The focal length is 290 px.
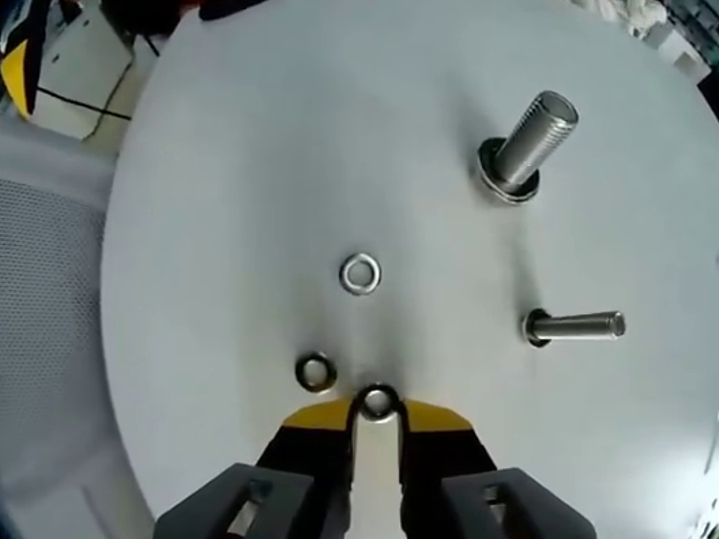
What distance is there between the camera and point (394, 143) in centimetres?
14.8

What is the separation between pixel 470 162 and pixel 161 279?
188 millimetres

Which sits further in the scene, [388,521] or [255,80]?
[255,80]

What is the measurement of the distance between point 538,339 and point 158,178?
0.244 m

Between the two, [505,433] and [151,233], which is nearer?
[505,433]

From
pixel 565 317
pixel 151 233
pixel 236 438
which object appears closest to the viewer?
pixel 565 317

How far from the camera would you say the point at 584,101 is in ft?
0.515

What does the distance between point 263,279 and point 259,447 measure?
0.282 feet

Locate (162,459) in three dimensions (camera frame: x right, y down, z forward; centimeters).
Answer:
(-12.3, 11.5, 11.7)

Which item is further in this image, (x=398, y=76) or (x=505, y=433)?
(x=398, y=76)

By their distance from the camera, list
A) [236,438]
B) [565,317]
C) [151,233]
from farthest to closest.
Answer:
[151,233]
[236,438]
[565,317]

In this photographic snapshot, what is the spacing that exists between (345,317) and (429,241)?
2.13 inches

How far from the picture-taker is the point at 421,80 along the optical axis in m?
0.159

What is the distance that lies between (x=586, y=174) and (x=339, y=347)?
0.190 meters

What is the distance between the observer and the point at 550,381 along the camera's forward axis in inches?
4.69

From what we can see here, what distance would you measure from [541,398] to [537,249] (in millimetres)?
79

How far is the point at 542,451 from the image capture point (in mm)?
111

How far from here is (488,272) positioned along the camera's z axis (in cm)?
13.2

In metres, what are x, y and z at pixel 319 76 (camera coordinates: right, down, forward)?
(-0.028, -0.130, 0.162)

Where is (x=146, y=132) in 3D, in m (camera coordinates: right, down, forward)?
(-0.171, -0.110, 0.164)

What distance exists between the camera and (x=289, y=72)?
0.541 ft

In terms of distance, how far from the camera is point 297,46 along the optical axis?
0.172 meters

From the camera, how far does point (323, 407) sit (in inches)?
3.77
